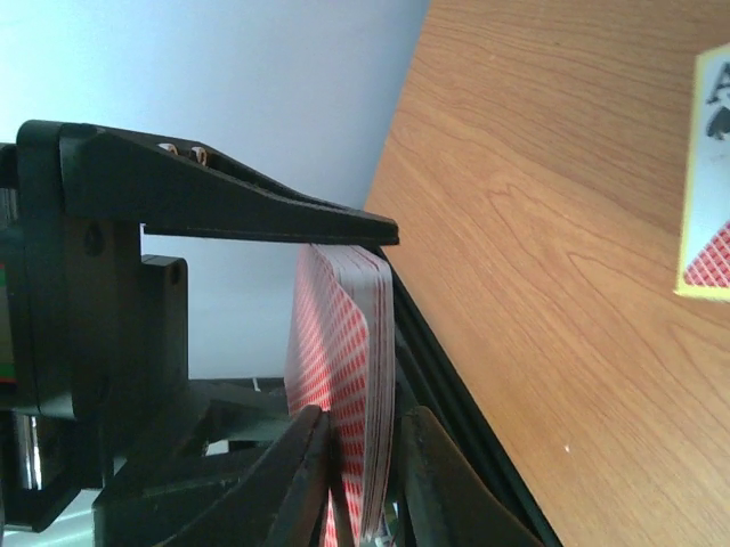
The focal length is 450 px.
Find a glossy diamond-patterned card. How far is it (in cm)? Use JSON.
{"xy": [340, 356], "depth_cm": 9.9}
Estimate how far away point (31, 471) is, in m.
0.111
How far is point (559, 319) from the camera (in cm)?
24.3
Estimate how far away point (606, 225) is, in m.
0.220
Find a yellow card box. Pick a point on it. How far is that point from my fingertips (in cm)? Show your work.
Where the fingertips would meet: at (370, 431), depth ≈ 9.5 cm
Yellow card box: at (703, 278), depth ≈ 15.9 cm
Ahead = object depth - fingertip depth = 15.9 - 9.5 = 6.4 cm
Right of the fingertips ≈ 12.0 cm
Down from the fingertips ≈ -3.2 cm
Straight-line distance = √(ahead² + right² + down²) = √(6.4² + 12.0² + (-3.2)²) = 14.0 cm
